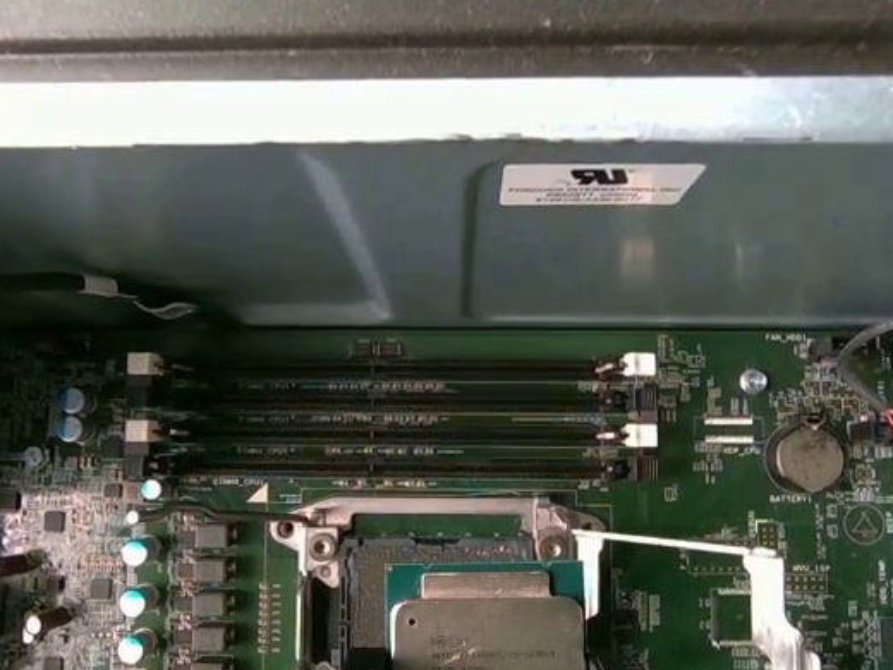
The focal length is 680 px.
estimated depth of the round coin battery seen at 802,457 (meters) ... 0.204
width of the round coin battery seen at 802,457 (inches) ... 0.9
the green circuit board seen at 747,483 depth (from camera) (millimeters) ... 209
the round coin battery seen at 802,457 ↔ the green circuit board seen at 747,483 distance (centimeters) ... 1.7
